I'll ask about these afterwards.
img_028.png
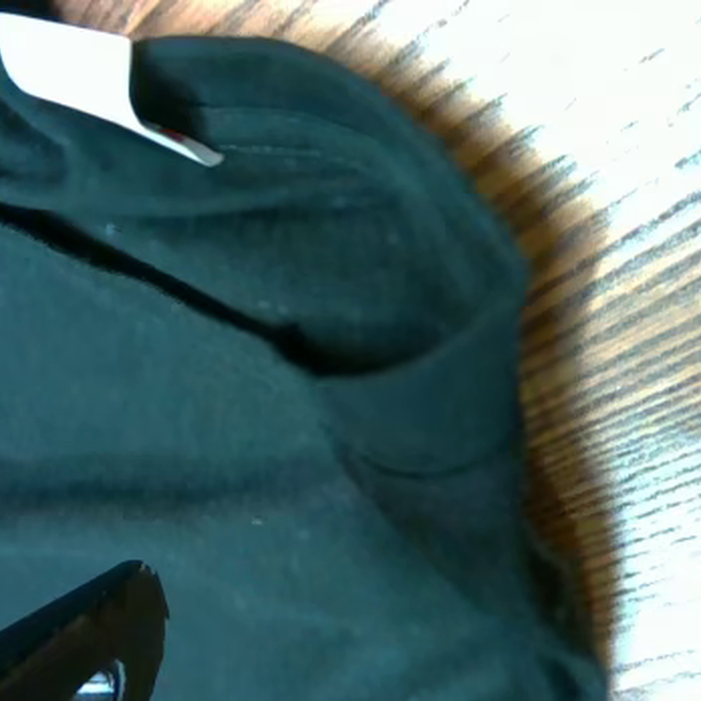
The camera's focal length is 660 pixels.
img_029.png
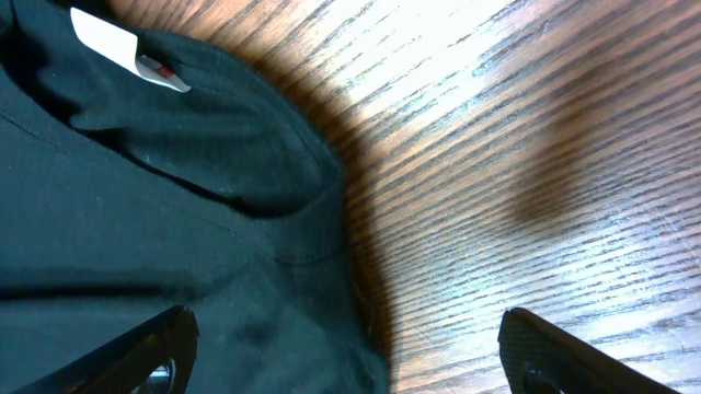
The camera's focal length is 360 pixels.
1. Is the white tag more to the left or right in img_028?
left
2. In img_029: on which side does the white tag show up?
left
